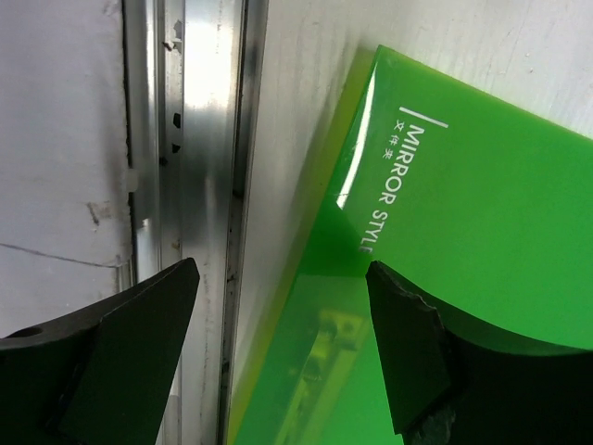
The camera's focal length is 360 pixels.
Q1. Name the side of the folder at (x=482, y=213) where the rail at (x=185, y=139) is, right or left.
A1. Left

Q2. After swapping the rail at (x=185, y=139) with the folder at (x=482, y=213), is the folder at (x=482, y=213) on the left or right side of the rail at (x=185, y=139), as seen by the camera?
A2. Left

